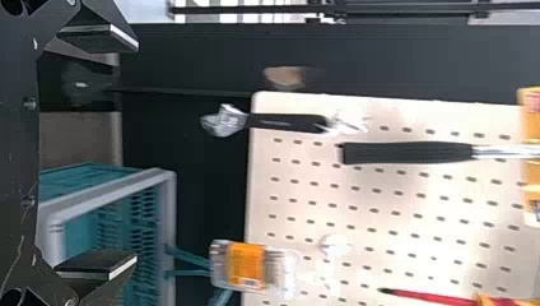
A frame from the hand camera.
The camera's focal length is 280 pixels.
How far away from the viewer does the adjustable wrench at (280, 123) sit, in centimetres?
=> 34.0
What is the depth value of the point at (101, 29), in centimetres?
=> 11.9
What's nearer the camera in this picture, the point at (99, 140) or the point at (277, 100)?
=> point at (277, 100)
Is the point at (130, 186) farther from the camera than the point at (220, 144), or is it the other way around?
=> point at (220, 144)
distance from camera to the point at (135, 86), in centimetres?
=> 48.6
